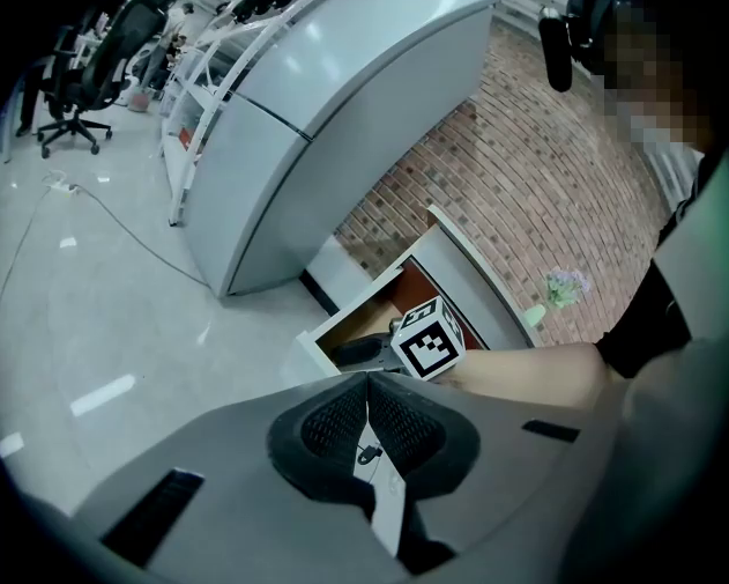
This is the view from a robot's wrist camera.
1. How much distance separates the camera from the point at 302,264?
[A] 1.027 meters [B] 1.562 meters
[A] 1.027 meters
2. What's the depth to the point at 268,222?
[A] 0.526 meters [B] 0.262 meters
[A] 0.526 meters
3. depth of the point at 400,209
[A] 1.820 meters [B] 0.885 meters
[B] 0.885 meters
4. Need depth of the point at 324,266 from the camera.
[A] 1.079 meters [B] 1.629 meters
[A] 1.079 meters
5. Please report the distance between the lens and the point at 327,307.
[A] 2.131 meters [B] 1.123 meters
[B] 1.123 meters
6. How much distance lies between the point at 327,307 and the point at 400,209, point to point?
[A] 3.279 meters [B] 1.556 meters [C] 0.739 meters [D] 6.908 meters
[C] 0.739 meters
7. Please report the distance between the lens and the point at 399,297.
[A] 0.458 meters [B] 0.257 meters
[A] 0.458 meters
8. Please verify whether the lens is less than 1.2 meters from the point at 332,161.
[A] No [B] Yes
[B] Yes
